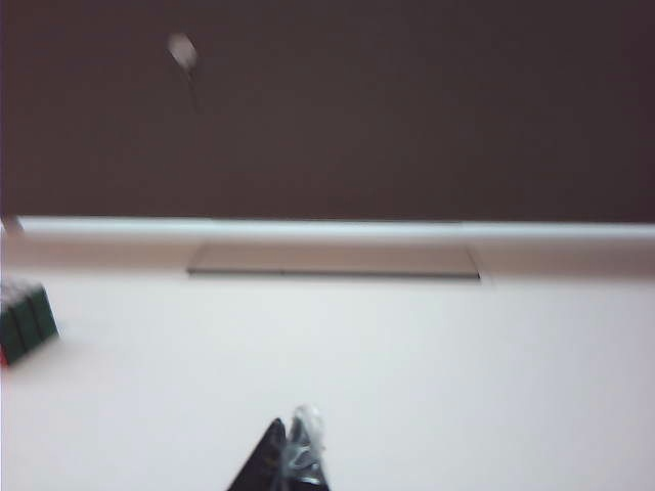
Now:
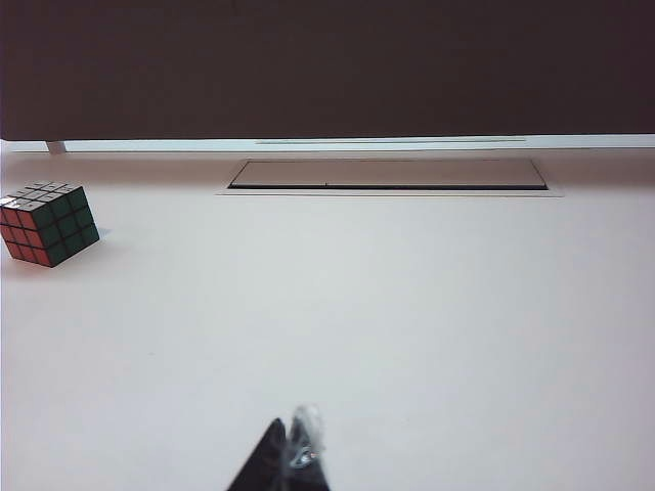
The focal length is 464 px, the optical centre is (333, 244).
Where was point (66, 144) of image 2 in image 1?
[23, 224]
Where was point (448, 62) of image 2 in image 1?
[391, 161]
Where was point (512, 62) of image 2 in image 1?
[446, 162]
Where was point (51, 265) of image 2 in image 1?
[8, 364]
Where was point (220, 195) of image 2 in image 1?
[180, 281]
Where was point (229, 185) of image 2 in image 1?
[188, 269]
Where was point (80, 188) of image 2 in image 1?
[41, 289]
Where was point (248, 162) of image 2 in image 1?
[206, 244]
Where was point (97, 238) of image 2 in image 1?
[56, 336]
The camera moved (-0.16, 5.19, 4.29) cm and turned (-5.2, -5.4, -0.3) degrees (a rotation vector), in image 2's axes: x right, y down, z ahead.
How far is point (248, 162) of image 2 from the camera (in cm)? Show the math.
Same point in image 1: (206, 244)
Lens distortion: small
With the camera's turn undone = (206, 244) rotated by (5.2, 5.4, 0.3) degrees = (252, 202)
Parallax in y = 202 - 162 = 40 px
Pixels from centre = 202 - 244 = -42 px
Depth = (focal length · move down - pixels from centre · move ahead) / parallax = (464 · 5.19 - (-42) · 4.29) / 40 = (2408.16 - (-180.18)) / 40 = 2588.34 / 40 = 64.7 cm
